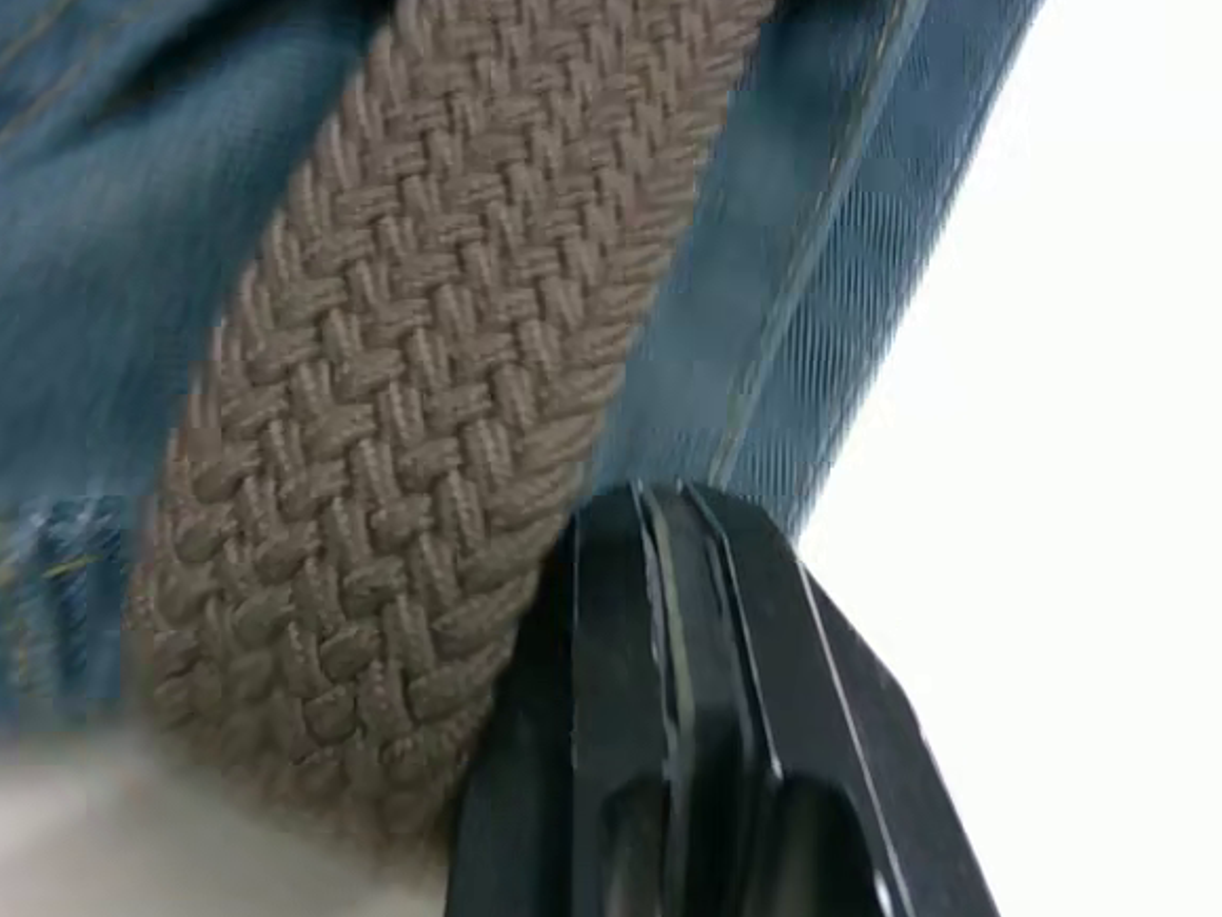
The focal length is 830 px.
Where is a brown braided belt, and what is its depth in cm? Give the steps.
Location: (407, 382)
Opposite edges: (251, 265), (604, 409)
Size in pixels = √((604 − 251)² + (409 − 265)²) = 381 px
Real size ≈ 3.1 cm
Depth = focal length × real size / size in pixels = 830 × 3.1 / 381 = 6.8 cm
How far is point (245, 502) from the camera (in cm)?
6.0
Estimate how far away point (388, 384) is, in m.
0.06
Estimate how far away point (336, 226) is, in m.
0.07
